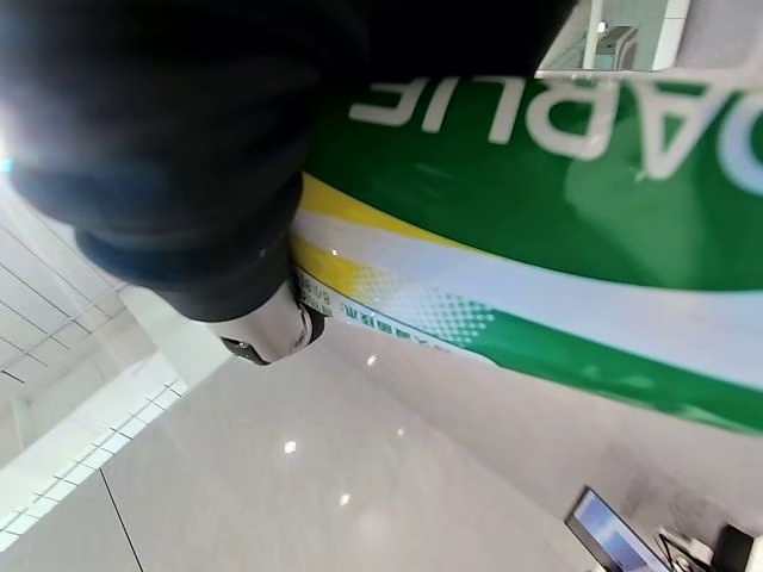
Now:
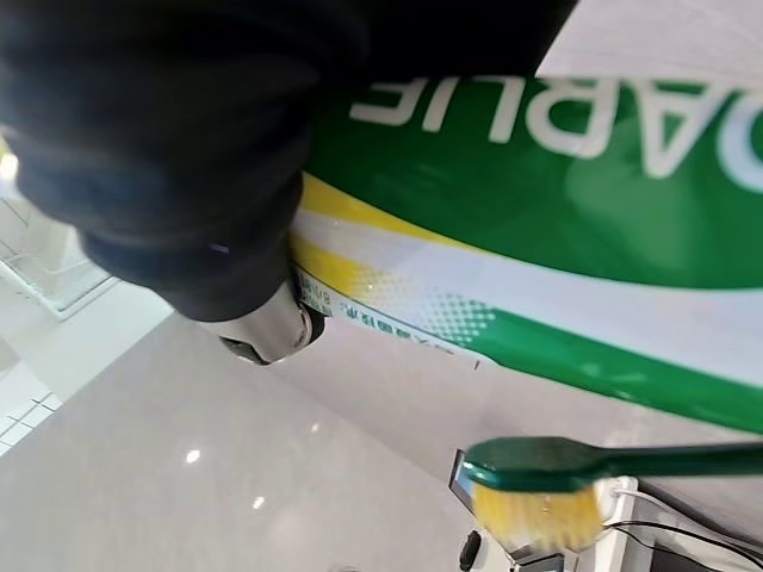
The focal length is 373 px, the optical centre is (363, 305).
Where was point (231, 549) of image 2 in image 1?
[327, 545]
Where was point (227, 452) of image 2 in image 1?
[324, 449]
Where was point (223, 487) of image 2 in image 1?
[320, 483]
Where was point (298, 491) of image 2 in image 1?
[391, 498]
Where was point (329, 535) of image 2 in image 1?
[422, 548]
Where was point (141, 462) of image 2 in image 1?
[249, 449]
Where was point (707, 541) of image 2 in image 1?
out of view
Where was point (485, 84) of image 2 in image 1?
on the gripper
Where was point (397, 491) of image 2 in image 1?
[495, 514]
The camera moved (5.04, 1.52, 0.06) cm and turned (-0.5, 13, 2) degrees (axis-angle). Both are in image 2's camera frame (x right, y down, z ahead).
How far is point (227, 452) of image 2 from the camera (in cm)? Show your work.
Same point in image 1: (324, 449)
Lens distortion: small
Corrected for the turn = (324, 449) rotated by (0.5, -13, -2) degrees = (240, 455)
Disparity in x = 240 - 227 = 13 px
Pixels from centre = 240 - 363 = -123 px
Depth = (focal length * move right - pixels from centre * move ahead) / disparity = (373 * 5.04 - (-123) * 0.06) / 13 = (1879.92 - (-7.38)) / 13 = 1887.3 / 13 = 145.2 cm
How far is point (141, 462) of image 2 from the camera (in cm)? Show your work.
Same point in image 1: (249, 449)
Lens distortion: small
Corrected for the turn = (249, 449) rotated by (0.5, -13, -2) degrees = (154, 466)
Disparity in x = 154 - 141 = 13 px
Pixels from centre = 154 - 363 = -209 px
Depth = (focal length * move right - pixels from centre * move ahead) / disparity = (373 * 5.04 - (-209) * 0.06) / 13 = (1879.92 - (-12.54)) / 13 = 1892.46 / 13 = 145.6 cm
